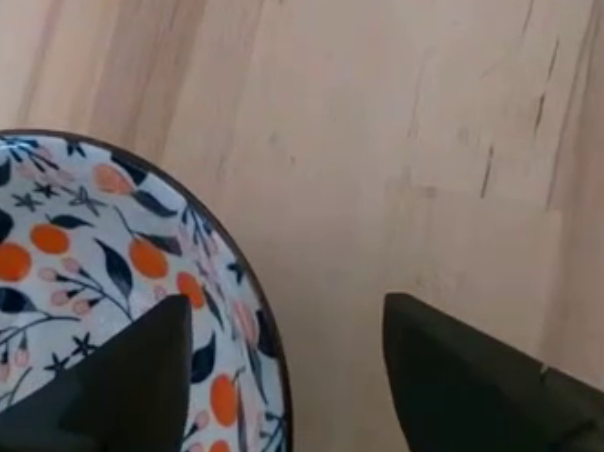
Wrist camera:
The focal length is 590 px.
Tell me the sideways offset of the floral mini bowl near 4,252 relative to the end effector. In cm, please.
7.1 cm left
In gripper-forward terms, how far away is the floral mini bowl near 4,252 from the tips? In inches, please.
~1.8 in
